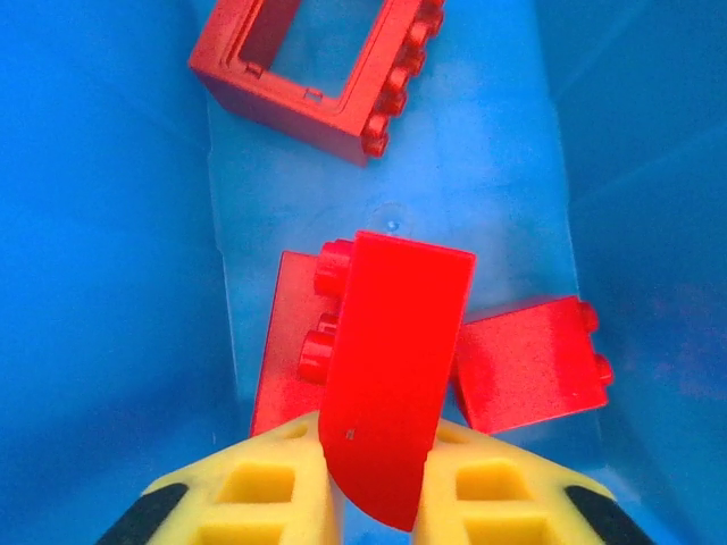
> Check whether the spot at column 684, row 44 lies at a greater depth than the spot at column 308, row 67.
No
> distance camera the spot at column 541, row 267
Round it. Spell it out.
Sixteen centimetres
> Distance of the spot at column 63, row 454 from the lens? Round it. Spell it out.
Eight centimetres
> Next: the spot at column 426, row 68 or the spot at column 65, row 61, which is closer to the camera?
The spot at column 65, row 61
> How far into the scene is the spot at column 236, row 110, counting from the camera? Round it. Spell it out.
Sixteen centimetres
